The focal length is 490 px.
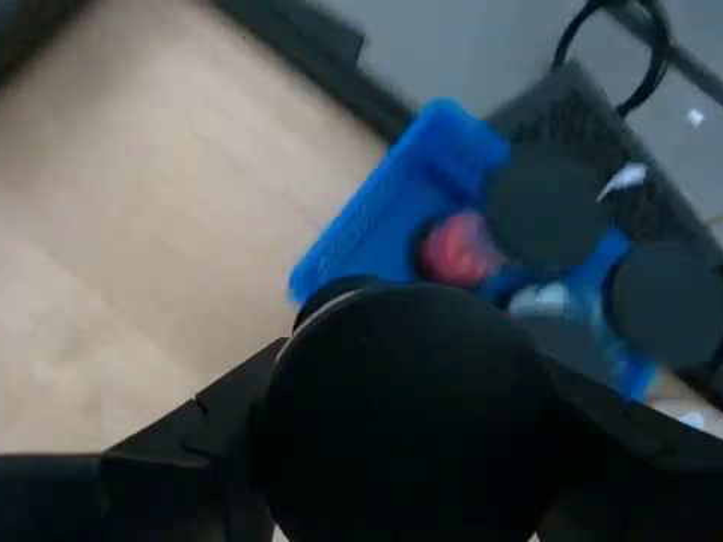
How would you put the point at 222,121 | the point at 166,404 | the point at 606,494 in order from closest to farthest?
the point at 606,494, the point at 166,404, the point at 222,121

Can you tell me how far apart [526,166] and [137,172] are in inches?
7.51

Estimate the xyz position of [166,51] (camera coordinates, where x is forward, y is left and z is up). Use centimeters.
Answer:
(26.3, 10.7, 12.0)

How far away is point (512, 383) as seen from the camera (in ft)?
0.24

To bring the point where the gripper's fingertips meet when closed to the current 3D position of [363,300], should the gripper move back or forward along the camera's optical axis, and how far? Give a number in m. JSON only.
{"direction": "back", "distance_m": 0.036}

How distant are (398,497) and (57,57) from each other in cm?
28.6

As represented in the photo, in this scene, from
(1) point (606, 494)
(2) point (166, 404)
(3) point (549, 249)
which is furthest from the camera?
(2) point (166, 404)

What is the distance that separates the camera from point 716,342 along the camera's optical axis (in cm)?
17.8

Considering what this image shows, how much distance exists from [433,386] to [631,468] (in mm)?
26

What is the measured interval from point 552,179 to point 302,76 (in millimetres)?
160

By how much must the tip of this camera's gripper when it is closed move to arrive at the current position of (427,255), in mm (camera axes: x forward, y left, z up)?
(147, -27, 27)

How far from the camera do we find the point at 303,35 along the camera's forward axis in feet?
0.85

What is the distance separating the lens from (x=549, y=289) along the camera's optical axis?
7.44 inches

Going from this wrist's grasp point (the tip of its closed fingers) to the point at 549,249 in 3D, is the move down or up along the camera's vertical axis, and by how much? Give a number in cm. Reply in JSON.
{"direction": "up", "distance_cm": 2.7}

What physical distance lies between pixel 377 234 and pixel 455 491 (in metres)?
0.20

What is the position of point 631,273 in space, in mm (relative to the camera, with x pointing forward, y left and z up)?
(177, -96, -1)

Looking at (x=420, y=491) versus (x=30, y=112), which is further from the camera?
(x=30, y=112)

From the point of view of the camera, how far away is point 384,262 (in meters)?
0.26

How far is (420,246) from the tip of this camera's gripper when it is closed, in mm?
161

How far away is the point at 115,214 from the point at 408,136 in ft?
0.50

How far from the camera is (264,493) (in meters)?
0.07

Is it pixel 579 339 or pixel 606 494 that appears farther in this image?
pixel 579 339

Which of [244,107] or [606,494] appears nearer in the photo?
[606,494]

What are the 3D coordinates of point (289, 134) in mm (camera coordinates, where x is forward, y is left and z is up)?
(269, 39, 75)

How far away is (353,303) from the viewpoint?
2.89 inches

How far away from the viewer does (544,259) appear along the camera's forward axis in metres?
0.17

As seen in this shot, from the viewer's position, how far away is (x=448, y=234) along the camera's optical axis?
0.797 ft
